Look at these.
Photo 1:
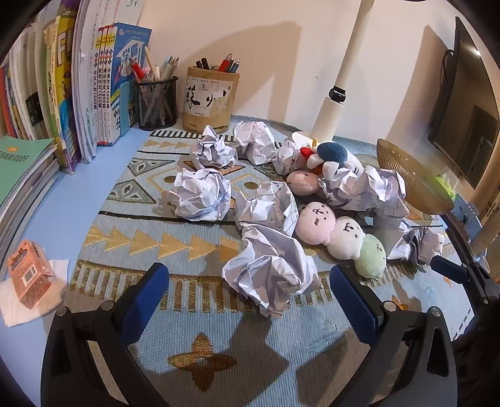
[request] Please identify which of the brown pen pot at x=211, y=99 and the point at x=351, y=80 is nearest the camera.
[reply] the brown pen pot at x=211, y=99
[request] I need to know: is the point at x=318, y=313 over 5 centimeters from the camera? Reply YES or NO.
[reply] YES
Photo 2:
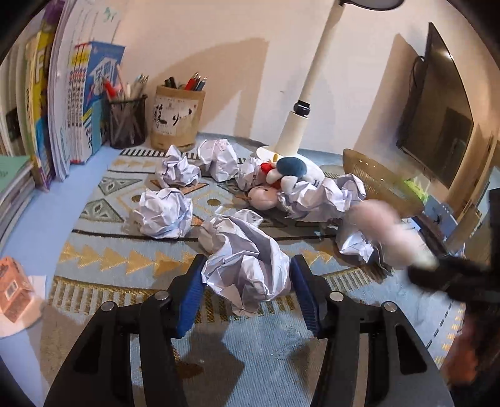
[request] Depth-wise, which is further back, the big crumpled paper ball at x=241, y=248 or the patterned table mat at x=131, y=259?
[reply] the patterned table mat
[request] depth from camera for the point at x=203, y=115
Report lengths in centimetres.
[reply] 38 centimeters
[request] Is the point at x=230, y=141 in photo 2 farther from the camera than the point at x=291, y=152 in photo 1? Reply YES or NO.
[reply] YES
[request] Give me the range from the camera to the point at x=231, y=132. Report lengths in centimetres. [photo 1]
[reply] 35 centimeters
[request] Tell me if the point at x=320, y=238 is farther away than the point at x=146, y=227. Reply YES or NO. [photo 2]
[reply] YES
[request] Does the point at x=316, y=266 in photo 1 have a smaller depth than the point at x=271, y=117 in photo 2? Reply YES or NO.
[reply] YES
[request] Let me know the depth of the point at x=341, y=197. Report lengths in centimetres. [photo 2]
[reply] 19 centimeters
